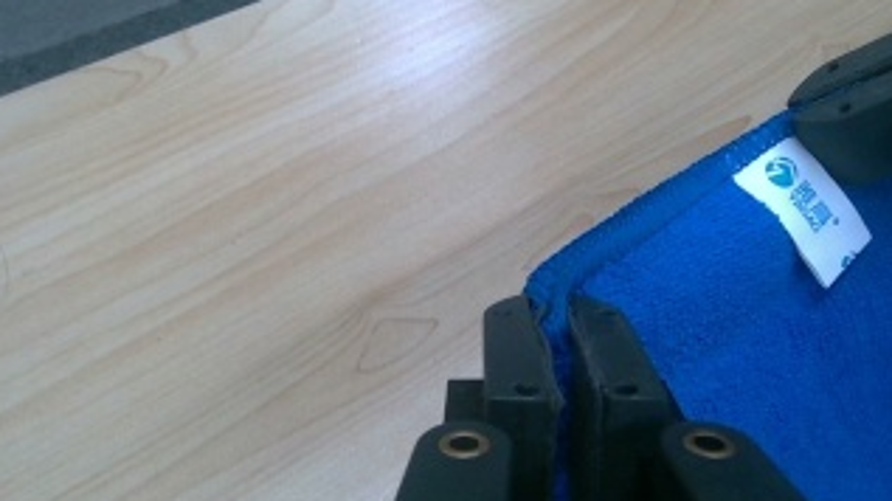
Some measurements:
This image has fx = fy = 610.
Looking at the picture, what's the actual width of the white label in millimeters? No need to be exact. About 15 millimeters
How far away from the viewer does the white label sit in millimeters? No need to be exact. About 137 millimeters
